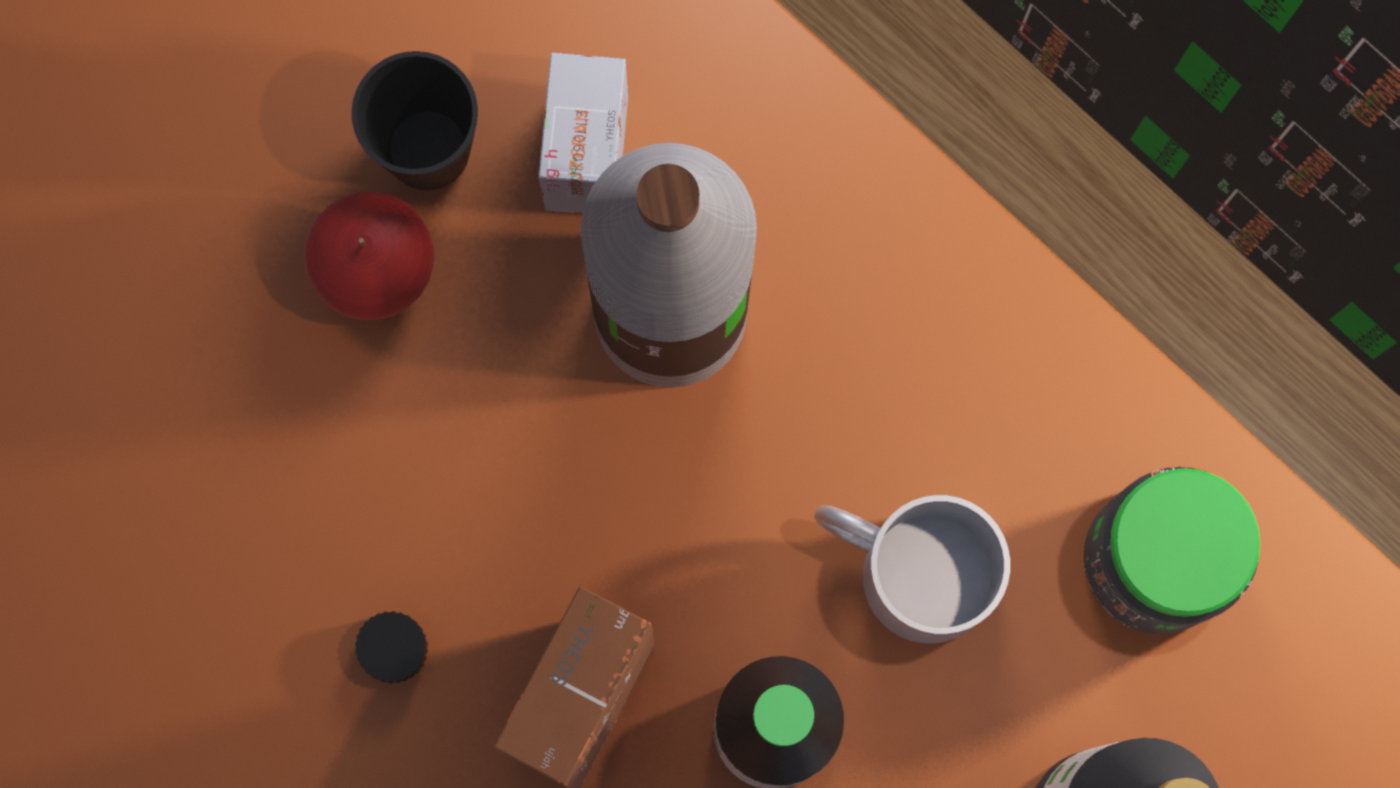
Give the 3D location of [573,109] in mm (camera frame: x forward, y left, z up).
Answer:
(1639, 70, 158)

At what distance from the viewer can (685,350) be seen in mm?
1581

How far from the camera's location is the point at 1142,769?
145.2 cm

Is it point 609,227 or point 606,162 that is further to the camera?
point 606,162

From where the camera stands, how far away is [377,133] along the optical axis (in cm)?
168.8

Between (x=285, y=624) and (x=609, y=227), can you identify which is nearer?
(x=609, y=227)

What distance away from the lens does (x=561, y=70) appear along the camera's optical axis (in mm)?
1643

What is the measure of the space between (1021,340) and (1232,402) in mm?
952

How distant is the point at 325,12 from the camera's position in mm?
1736

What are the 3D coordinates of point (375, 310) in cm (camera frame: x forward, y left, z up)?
(166.2, 18.2, 4.7)

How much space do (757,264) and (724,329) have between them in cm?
14.5

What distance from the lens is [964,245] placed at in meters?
1.717

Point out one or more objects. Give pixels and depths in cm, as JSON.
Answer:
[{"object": "cap", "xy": [391, 647], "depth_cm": 166.2}, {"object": "box", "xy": [581, 127], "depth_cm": 163.8}]

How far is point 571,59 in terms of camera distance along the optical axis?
5.393 ft

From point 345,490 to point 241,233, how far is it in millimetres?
163

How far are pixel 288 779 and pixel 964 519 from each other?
1.337ft

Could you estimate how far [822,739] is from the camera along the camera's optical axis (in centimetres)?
152.3

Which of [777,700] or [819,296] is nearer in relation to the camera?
[777,700]
